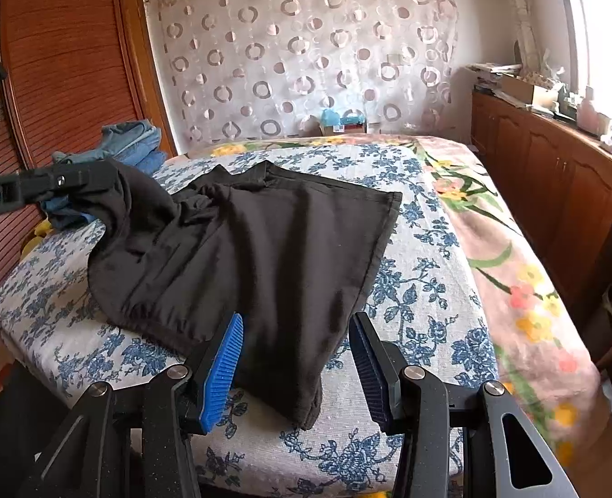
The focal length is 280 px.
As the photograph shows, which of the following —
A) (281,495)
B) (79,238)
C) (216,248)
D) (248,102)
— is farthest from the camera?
(248,102)

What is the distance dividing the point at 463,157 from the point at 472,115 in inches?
39.26

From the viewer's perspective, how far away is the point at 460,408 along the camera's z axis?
64mm

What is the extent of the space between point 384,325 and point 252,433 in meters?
0.11

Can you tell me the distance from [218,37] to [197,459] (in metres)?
2.36

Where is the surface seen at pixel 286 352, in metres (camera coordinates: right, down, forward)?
(-0.011, 0.062, 0.162)

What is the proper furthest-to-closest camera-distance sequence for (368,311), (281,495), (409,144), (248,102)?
(248,102) → (409,144) → (368,311) → (281,495)

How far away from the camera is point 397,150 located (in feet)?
1.45

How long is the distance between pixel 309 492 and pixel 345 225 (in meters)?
0.22

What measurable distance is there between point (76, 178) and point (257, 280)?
0.15 metres

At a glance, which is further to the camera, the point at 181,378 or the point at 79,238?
the point at 79,238

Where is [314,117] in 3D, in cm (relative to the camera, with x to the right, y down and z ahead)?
(7.1, -97.7, 196.7)

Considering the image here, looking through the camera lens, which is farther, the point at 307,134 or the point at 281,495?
the point at 307,134

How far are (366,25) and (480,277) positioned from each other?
1845 mm

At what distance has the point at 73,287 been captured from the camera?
0.25 meters

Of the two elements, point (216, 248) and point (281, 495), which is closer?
point (281, 495)

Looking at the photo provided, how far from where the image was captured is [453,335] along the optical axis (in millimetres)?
163

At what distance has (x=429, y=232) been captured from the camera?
254 mm

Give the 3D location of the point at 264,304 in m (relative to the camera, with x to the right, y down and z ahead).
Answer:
(-0.028, 0.038, 0.193)

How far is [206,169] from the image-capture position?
0.48 m

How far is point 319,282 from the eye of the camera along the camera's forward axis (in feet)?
0.68

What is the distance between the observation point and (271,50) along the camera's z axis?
168.3 cm

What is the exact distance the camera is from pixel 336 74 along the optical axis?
5.743ft
